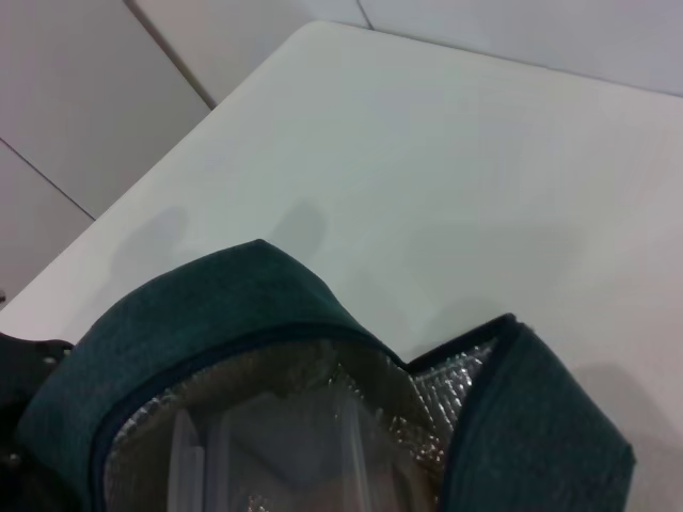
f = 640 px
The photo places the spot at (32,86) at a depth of 119 cm.
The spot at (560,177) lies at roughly 43 cm from the camera.
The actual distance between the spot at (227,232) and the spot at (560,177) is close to 30 cm.
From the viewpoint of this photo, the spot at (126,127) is 130 cm away.
